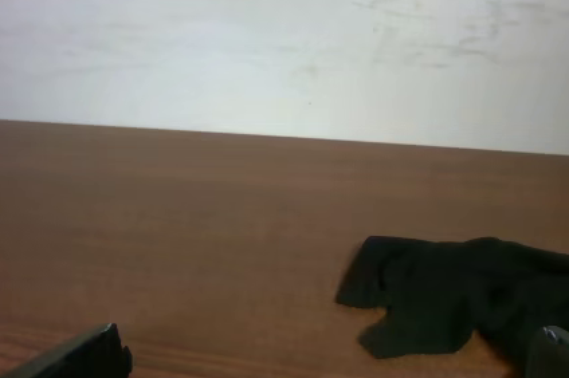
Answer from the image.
would 300 millimetres of forward travel leave the gripper short of the cloth near column 493, row 287
Return JSON.
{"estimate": false}
You're trying to reach the cloth near column 493, row 287. Move left or right? Return JSON.
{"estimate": "right"}
